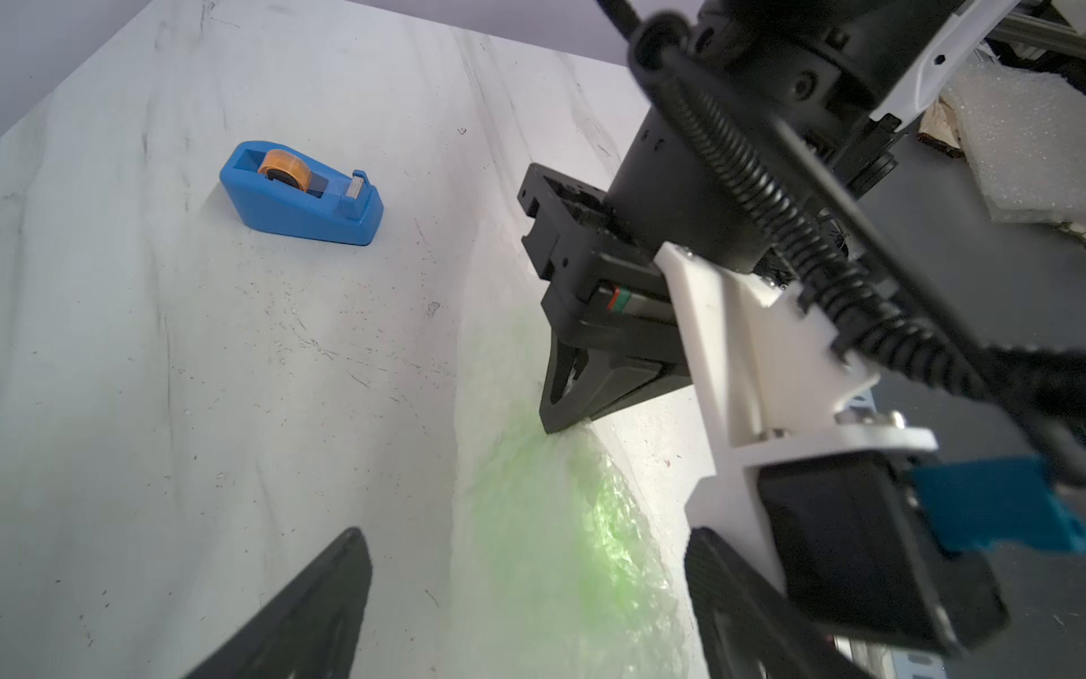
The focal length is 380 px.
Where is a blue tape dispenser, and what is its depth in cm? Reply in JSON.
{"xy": [292, 196], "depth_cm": 31.6}
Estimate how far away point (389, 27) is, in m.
0.507
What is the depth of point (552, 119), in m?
0.474
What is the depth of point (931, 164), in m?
0.553
